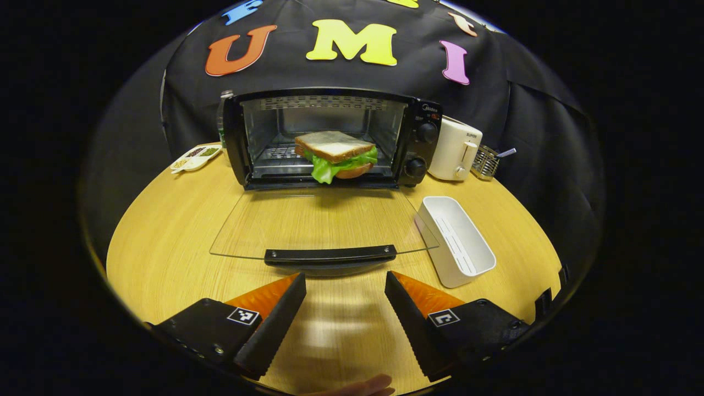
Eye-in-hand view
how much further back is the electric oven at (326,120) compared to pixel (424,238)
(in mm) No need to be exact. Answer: It's 176 millimeters deeper.
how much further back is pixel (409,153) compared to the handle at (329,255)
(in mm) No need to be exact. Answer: It's 114 millimeters deeper.
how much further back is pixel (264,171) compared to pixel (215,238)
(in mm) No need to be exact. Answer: It's 82 millimeters deeper.
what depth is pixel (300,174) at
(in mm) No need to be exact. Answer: Roughly 288 millimeters from the viewpoint.
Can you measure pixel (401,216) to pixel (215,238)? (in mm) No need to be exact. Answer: ~299 millimeters
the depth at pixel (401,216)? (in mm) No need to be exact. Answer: Close to 280 millimeters.
